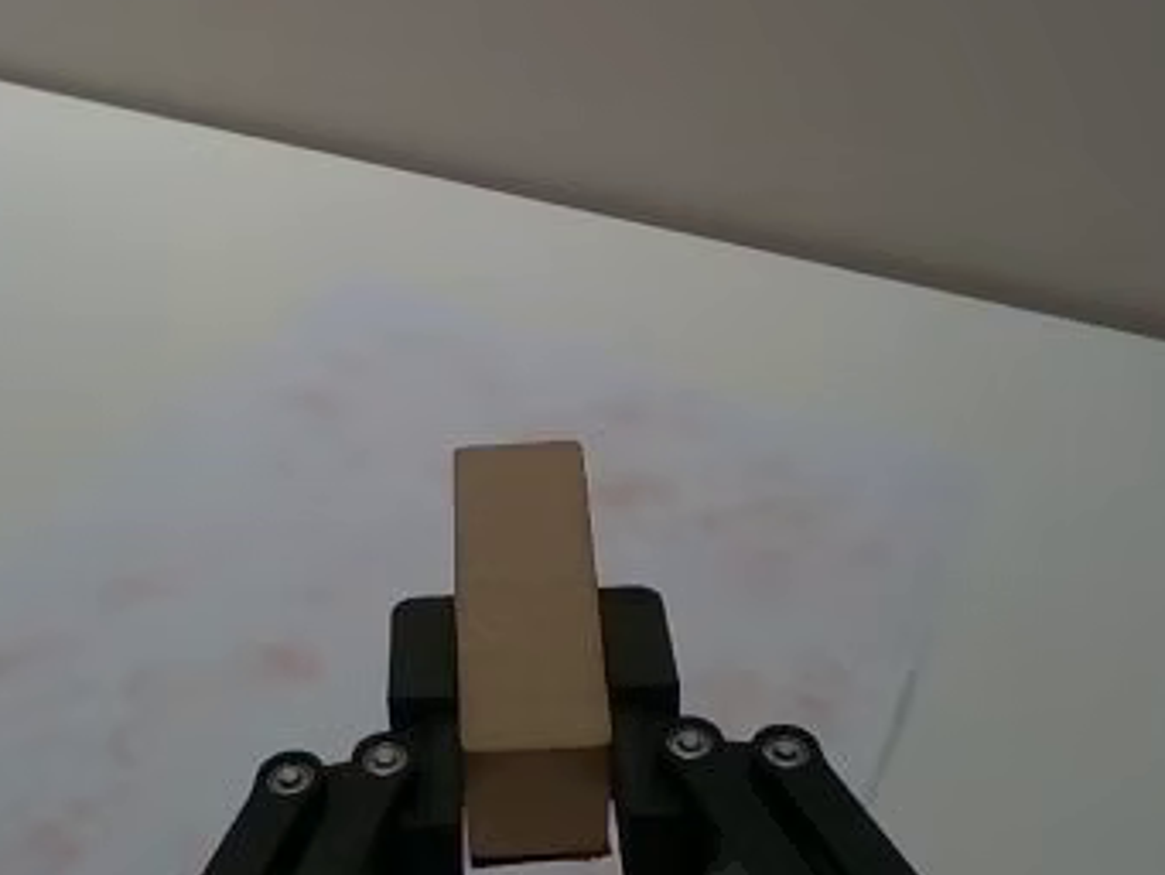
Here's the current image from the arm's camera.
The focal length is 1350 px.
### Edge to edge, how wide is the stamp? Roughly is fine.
2 centimeters

